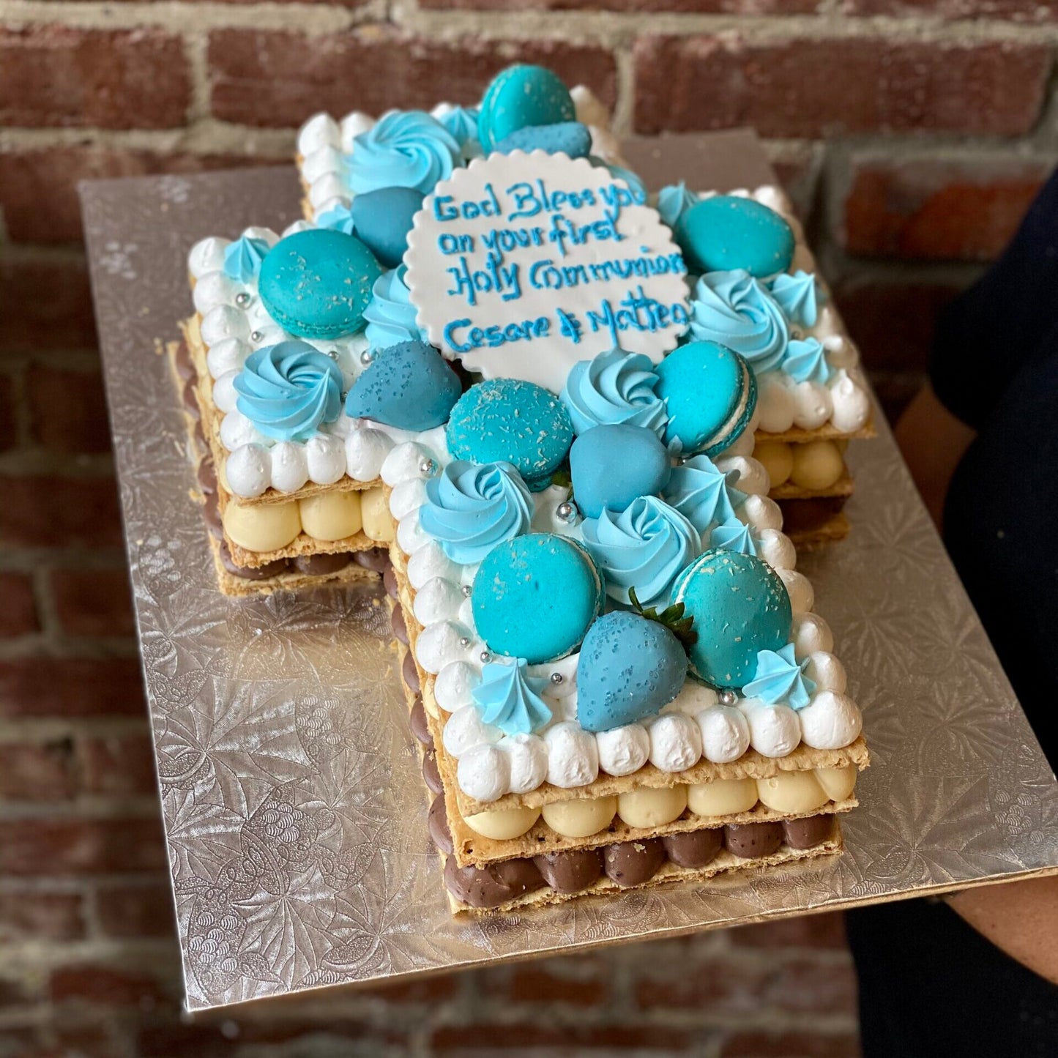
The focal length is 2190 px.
The millefeuille cake at <542, 485> is approximately 30 centimetres in width.
A grasp on the teal macaron at <732, 615> requires a jaw opening of about 5 centimetres.
The blue macaron at <318, 283> is approximately 5 centimetres in width.
The millefeuille cake at <542, 485> and the white fondant plaque at <542, 269> sit about 10 centimetres from each other.
The breadth of the white fondant plaque at <542, 269> is about 11 centimetres.
Edge to edge, the blue buttercream rosette at <641, 549> spans 4 centimetres.
